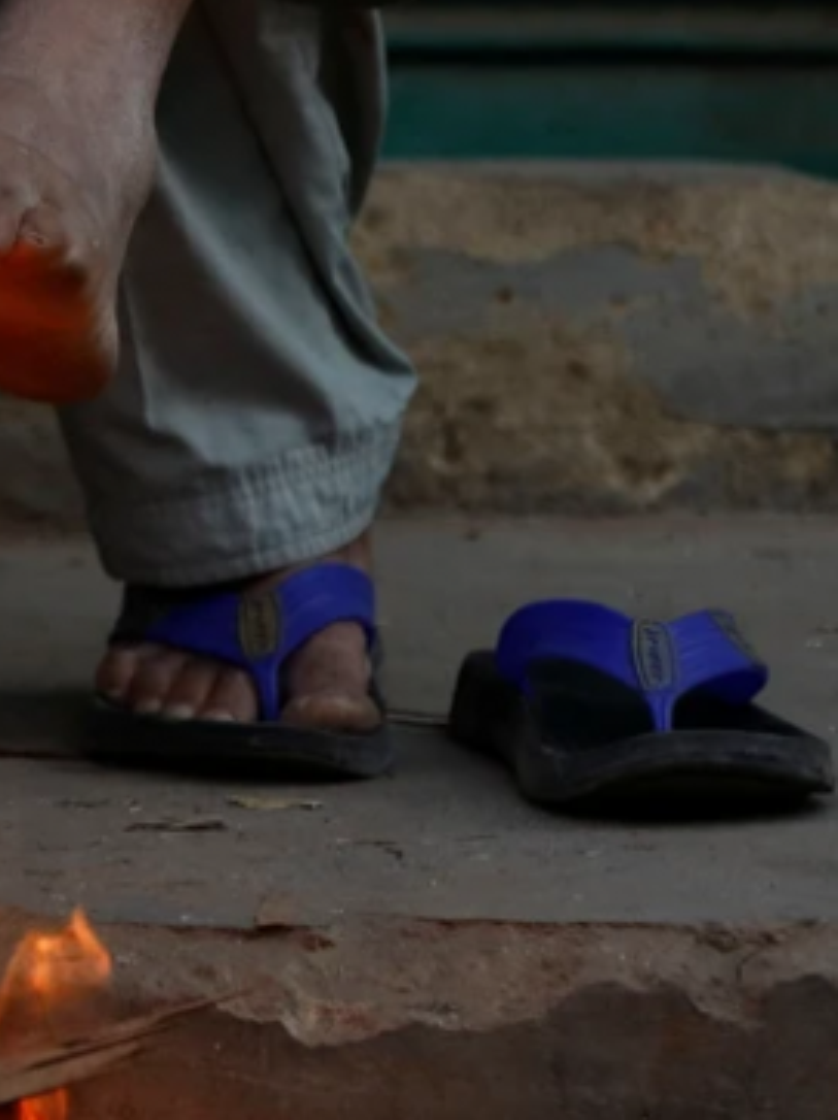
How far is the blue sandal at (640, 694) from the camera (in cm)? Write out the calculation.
Endpoints: (452, 737), (819, 737)
Actual span ~ 17.7 cm
Span in pixels = 819 - 452 = 367 px
Focal length ~ 8320 px
Depth = focal length * actual span / span in pixels = 8320 * 17.7 / 367 = 401.3 cm
